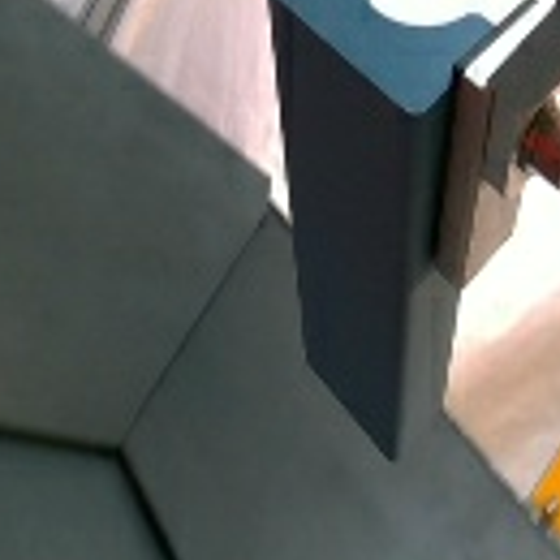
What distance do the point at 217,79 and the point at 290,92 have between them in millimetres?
700

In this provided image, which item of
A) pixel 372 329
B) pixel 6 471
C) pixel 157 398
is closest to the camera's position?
pixel 372 329

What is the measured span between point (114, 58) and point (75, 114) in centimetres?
5.0

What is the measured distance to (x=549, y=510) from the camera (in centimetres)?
47.1

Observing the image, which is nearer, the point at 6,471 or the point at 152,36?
the point at 6,471

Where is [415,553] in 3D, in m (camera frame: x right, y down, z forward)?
(0.085, 0.129, 0.413)

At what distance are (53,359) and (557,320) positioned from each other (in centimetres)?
38.0

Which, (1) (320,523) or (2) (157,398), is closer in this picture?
(1) (320,523)

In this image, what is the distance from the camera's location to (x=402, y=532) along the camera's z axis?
1.384 ft

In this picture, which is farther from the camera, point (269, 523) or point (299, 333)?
point (299, 333)

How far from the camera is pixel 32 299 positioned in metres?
0.420

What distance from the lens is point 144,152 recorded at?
19.67 inches

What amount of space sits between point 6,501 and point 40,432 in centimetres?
5.3

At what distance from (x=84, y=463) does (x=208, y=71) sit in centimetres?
47.5

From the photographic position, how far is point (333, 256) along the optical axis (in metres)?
0.152

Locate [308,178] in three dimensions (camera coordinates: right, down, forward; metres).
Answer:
(0.006, -0.016, 0.145)

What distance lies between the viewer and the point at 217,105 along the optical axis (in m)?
0.805

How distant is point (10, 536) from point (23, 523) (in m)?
0.013

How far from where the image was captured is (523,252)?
56.0 cm

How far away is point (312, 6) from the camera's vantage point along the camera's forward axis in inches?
4.77

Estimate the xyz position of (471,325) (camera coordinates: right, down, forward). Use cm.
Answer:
(16.6, 2.9, 57.0)

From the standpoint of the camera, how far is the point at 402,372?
0.155 meters

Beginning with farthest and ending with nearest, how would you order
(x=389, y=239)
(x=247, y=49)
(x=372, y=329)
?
(x=247, y=49) → (x=372, y=329) → (x=389, y=239)
